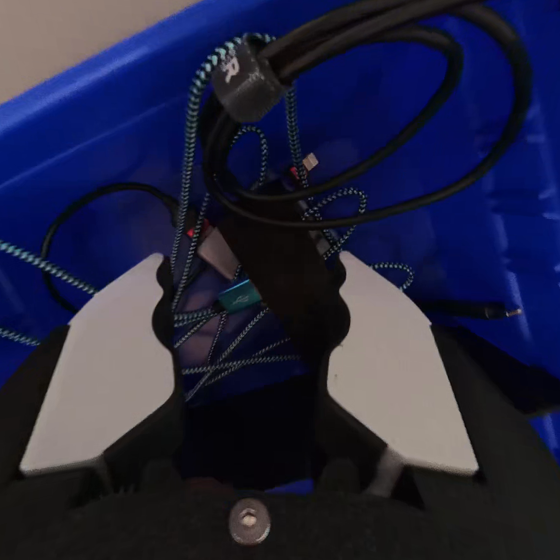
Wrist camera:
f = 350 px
Between the spot at pixel column 398, row 322 and the spot at pixel column 543, row 228, the object deeper in the scene is the spot at pixel column 543, row 228.
Measured from the camera, the spot at pixel column 431, row 260 is nineteen centimetres away.
The estimated depth of the spot at pixel column 377, row 384 from the camera is eight centimetres.
Relative to the camera, the spot at pixel column 356, row 541 sits at a depth of five centimetres.
